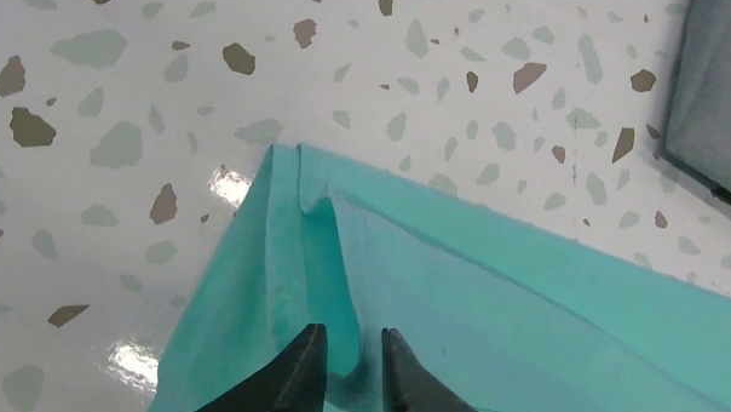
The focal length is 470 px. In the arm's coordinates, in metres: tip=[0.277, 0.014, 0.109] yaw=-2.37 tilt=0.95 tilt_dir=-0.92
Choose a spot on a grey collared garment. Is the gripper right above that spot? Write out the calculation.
Grey collared garment: pixel (714, 116)
Where the gripper would land: (329, 325)
Error right in the image ≈ 0.220 m
Error up in the image ≈ 0.120 m
Image right, in the arm's axes = (cos(yaw), sin(yaw)) = (cos(-2.37), sin(-2.37)) = (-0.717, -0.697)
Image up, in the arm's axes = (-sin(yaw), cos(yaw)) = (0.697, -0.717)
Move = error right × image right + error up × image up = 0.220 × (-0.717, -0.697) + 0.120 × (0.697, -0.717) = (-0.074, -0.239) m
Target = tip + move = (0.277, 0.014) + (-0.074, -0.239) = (0.203, -0.225) m
Length of the move = √((-0.074)² + (-0.239)²) = 0.250 m
Lined up (within 0.02 m)? 0.250 ≥ 0.02, so no
